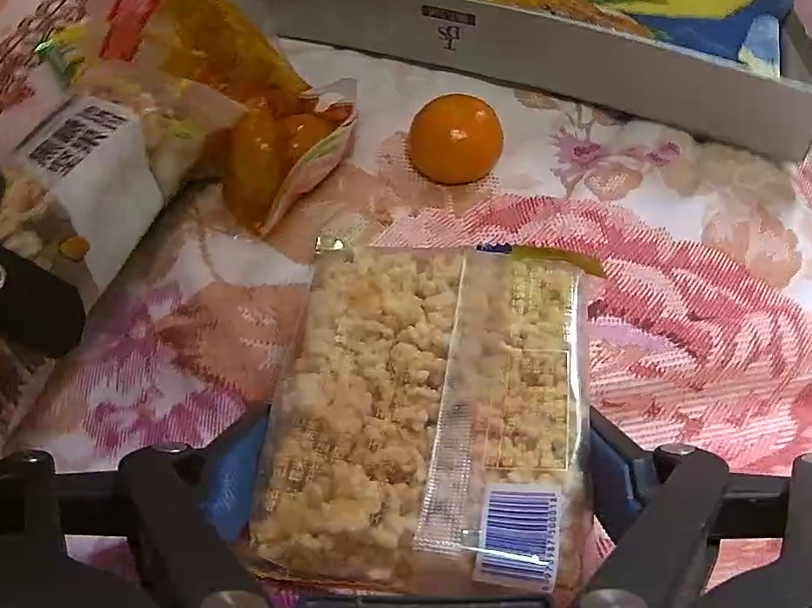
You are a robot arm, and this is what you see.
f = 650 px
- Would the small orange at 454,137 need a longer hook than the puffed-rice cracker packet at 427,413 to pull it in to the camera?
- Yes.
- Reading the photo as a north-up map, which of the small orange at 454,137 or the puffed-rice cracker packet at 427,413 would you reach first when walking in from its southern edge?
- The puffed-rice cracker packet.
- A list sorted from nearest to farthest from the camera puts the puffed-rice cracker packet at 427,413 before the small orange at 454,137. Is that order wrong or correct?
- Correct.
